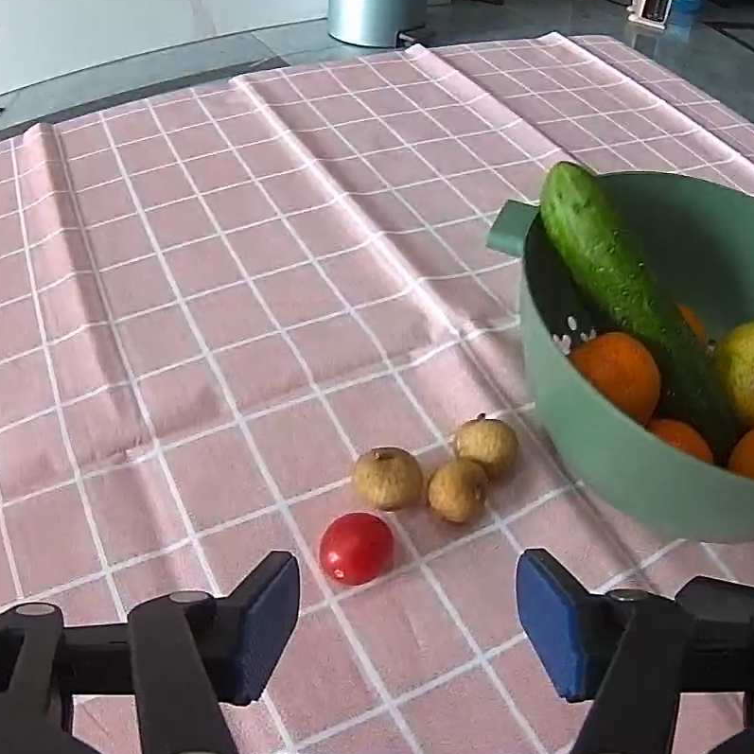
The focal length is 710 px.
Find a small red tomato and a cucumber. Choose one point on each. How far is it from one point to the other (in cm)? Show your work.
Small red tomato: at (357, 545), depth ≈ 25.2 cm
Cucumber: at (604, 259), depth ≈ 27.2 cm
Gap in the image plane ≈ 14.6 cm
Depth gap = 27.2 − 25.2 = 2.0 cm
Total distance = √(gap in the image plane² + depth gap²) = √(14.6² + 2.0²) = 14.7 cm
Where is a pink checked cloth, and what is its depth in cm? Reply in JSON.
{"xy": [95, 361], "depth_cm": 32.0}
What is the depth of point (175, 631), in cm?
9.4
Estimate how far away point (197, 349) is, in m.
0.33
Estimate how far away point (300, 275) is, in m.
0.38
